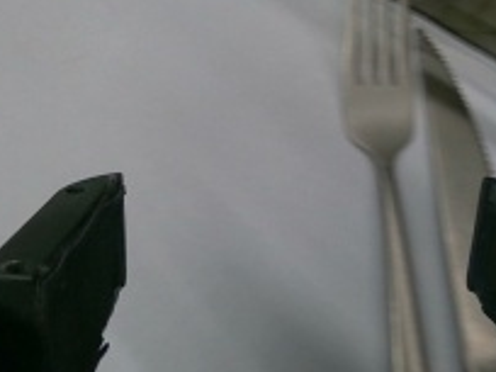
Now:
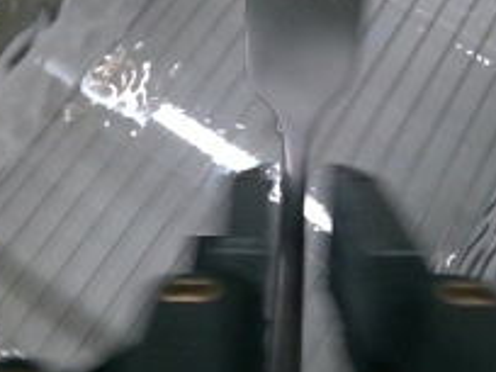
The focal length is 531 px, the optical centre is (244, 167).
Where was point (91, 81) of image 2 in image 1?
out of view
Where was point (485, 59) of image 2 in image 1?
out of view
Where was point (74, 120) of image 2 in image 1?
out of view
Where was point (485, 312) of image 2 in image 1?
on the gripper
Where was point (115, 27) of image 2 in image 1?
out of view
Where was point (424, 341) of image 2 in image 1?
on the gripper
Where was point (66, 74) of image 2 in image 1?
out of view
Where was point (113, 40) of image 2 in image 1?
out of view
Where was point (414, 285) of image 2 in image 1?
on the gripper
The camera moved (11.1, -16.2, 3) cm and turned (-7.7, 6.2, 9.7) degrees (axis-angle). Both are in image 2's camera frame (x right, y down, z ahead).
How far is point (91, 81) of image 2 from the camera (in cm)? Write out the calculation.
Match in image 1: out of view, so can't triangulate
Estimated depth ≈ 19.8 cm
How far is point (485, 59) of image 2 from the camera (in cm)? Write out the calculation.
Match in image 1: out of view, so can't triangulate
Estimated depth ≈ 20.2 cm
